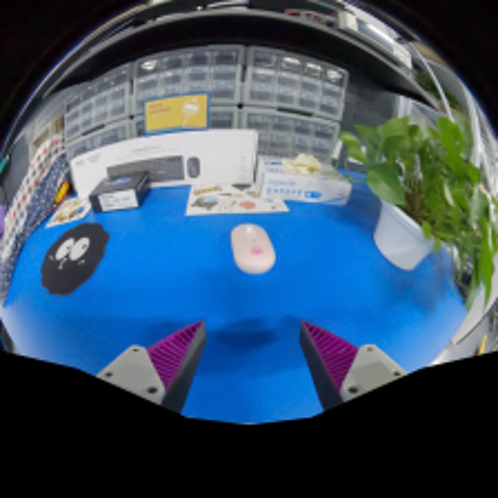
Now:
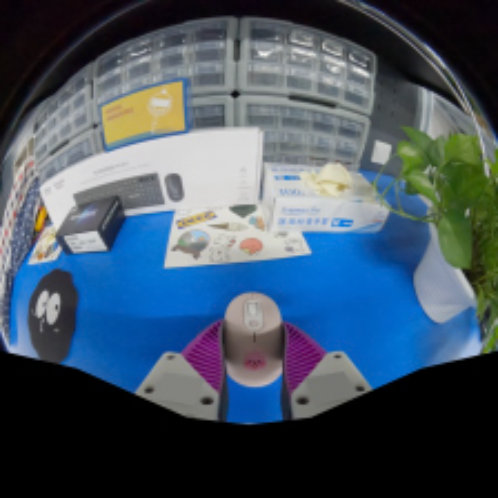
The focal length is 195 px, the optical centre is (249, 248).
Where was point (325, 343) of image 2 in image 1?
[300, 259]
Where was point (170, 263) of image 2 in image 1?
[189, 213]
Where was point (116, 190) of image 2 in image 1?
[147, 166]
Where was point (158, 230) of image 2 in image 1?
[178, 197]
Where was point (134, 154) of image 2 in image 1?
[167, 140]
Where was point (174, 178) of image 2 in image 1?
[194, 161]
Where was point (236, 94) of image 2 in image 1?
[241, 106]
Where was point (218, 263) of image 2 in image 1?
[225, 212]
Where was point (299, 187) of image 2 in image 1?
[280, 168]
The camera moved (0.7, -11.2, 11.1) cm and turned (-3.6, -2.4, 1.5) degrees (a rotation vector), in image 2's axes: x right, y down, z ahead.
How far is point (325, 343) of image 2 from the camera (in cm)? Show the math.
In image 1: (300, 259)
Lens distortion: too large to triangulate
Depth ≈ 19.0 cm
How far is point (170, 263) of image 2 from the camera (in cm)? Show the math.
In image 1: (189, 213)
Lens distortion: too large to triangulate
Depth ≈ 26.0 cm
